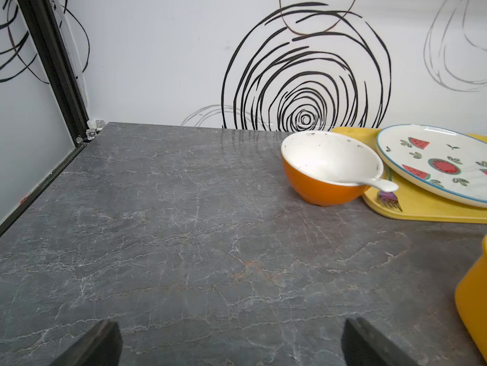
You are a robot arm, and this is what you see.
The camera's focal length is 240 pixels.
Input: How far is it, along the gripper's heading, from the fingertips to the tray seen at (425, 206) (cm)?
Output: Around 20.4 centimetres.
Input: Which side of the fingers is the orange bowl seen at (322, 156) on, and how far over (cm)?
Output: Right: 13.0 centimetres.
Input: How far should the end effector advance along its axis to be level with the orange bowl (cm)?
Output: Around 26.1 centimetres.
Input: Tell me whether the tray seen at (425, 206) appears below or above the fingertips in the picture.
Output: Above.
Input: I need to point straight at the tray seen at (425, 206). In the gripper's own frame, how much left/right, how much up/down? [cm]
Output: Right: 25.0 centimetres, then down: 6.6 centimetres.
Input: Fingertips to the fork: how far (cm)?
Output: Around 29.8 centimetres.
